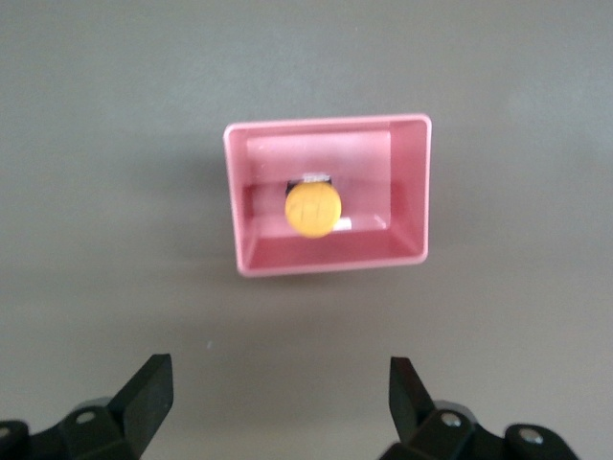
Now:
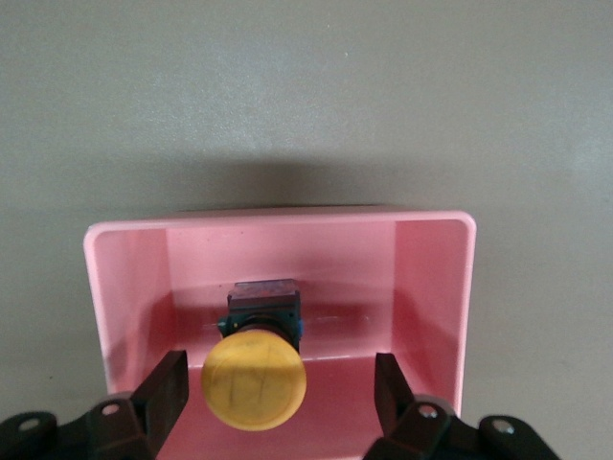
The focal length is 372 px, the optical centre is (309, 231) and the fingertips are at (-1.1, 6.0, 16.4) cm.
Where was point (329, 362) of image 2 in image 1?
[351, 233]
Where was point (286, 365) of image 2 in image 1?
[331, 196]
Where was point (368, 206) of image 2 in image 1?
[371, 115]
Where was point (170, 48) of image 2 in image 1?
[246, 29]
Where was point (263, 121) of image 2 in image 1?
[305, 74]
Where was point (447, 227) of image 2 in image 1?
[415, 126]
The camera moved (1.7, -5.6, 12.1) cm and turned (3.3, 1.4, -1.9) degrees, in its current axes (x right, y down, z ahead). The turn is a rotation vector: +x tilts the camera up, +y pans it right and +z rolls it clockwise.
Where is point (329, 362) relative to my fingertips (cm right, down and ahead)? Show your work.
In image 1: (351, 233)
Lens distortion: small
With the camera's turn undone = (351, 233) rotated by (-3.3, -1.4, 1.9) degrees = (341, 256)
Shift in y = 256 - 362 = -106 px
Pixels from centre = 256 - 231 = 25 px
Depth = (focal length · move down - pixels from centre · move ahead) / shift = (372 · (-5.6) - 25 · 12.1) / (-106) = (-2083.2 - 302.5) / (-106) = -2385.7 / (-106) = 22.5 cm
Right of the camera = (x - centre x) · depth / focal length = (329 - 309) · 22.5 / 372 = 1.2 cm
Down from the camera = (y - centre y) · depth / focal length = (362 - 231) · 22.5 / 372 = 7.9 cm
From the fingertips = (right, down, depth) - fingertips = (1.2, 7.9, 22.5) - (-1.1, 6.0, 16.4) = (2.3, 1.9, 6.1) cm
Between the fingers? no
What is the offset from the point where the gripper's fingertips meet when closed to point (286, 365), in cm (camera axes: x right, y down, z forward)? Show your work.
In image 1: (331, 196)
Lens distortion: small
With the camera's turn undone = (331, 196) rotated by (-3.3, -1.4, 1.9) degrees = (323, 218)
Shift in y = 218 - 365 = -147 px
Pixels from centre = 218 - 231 = -13 px
Depth = (focal length · move down - pixels from centre · move ahead) / shift = (372 · (-5.6) - (-13) · 12.1) / (-147) = (-2083.2 - (-157.3)) / (-147) = -1925.9 / (-147) = 13.1 cm
Right of the camera = (x - centre x) · depth / focal length = (286 - 309) · 13.1 / 372 = -0.8 cm
Down from the camera = (y - centre y) · depth / focal length = (365 - 231) · 13.1 / 372 = 4.7 cm
From the fingertips = (right, down, depth) - fingertips = (-0.8, 4.7, 13.1) - (-1.1, 6.0, 16.4) = (0.3, -1.3, -3.3) cm
Between the fingers? maybe
